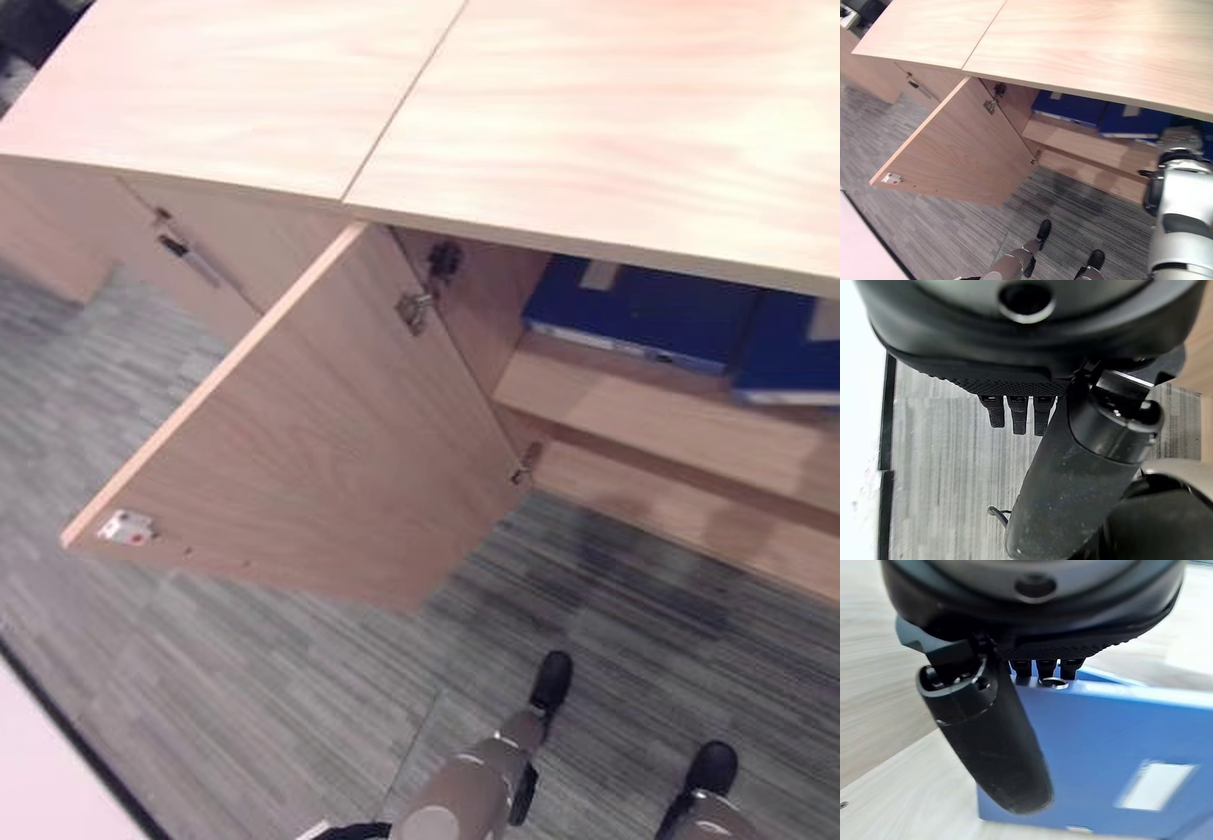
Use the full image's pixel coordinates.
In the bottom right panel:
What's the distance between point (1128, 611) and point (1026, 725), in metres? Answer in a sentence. The distance separating point (1128, 611) and point (1026, 725) is roughly 0.056 m.
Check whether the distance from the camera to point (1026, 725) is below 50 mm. no
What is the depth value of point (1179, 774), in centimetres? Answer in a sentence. From where the picture was taken, point (1179, 774) is about 13.2 cm away.
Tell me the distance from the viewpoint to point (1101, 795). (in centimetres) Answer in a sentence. In camera coordinates, point (1101, 795) has a depth of 16.2 cm.
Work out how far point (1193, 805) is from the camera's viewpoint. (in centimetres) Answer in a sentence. The distance from the camera to point (1193, 805) is 15.0 cm.
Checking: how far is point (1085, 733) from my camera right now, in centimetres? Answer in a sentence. The distance between the lens and point (1085, 733) is 12.4 cm.
